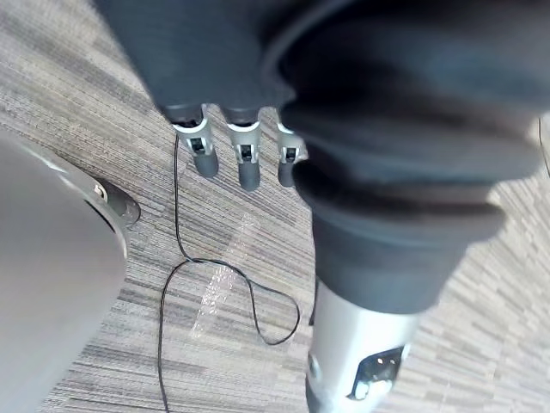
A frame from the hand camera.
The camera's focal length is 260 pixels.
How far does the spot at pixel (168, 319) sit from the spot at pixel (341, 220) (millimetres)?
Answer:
about 576 millimetres
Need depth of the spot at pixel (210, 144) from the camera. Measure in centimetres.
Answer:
about 14.9 centimetres
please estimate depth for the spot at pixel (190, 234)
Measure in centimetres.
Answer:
about 53.6 centimetres
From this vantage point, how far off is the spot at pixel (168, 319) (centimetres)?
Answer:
about 53.4 centimetres
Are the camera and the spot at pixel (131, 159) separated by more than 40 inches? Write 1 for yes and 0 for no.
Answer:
0
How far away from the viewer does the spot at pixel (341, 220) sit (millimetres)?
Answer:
about 61 millimetres
